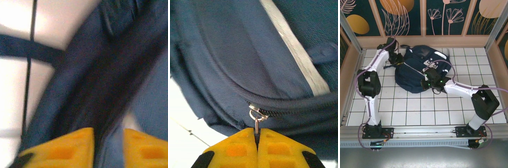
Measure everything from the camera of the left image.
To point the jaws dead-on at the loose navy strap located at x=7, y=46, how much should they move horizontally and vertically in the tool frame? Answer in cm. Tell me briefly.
Roughly 10.3 centimetres to the left and 2.8 centimetres up.
